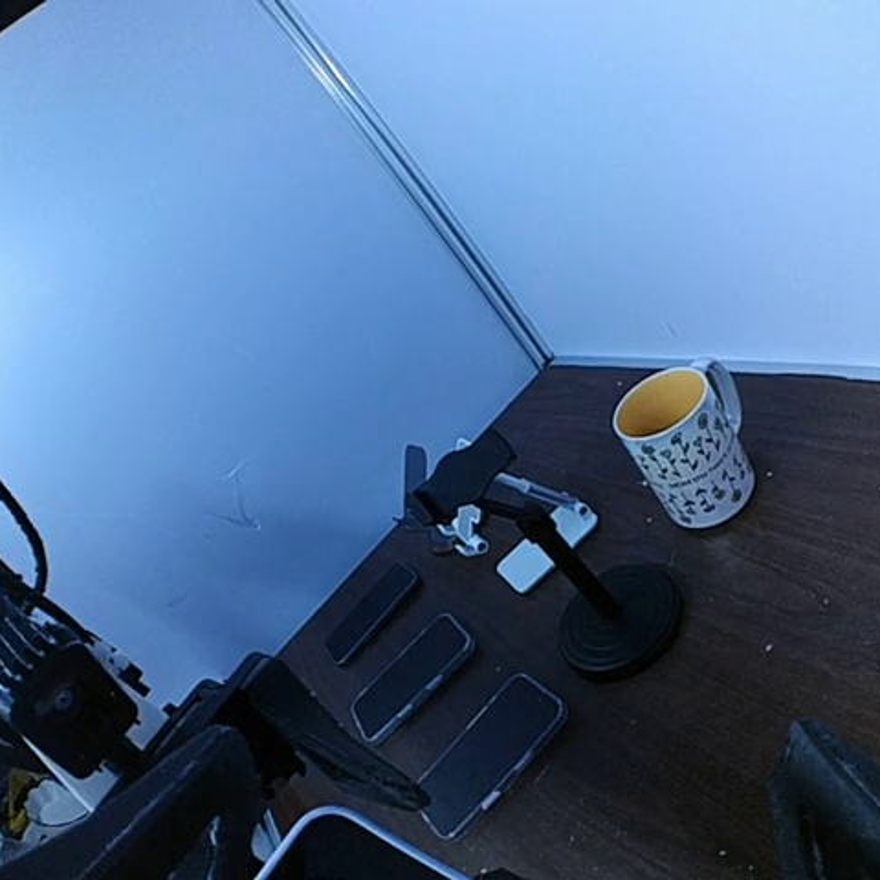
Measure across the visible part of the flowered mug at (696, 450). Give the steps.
True span ≈ 14.2 cm
Endpoints: (657, 372), (730, 518)
Span in the image = √((730 − 657)² + (518 − 372)²) = 163 px
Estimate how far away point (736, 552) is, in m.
0.49
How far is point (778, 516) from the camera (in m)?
0.49
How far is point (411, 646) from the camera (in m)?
0.63
